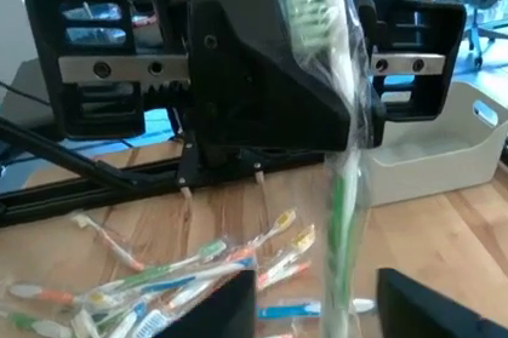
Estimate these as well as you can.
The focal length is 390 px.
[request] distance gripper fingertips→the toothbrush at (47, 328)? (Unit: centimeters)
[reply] 37
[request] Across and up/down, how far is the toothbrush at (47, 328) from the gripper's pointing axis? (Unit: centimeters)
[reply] 24 left, then 18 down
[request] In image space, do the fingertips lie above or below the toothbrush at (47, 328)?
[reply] above
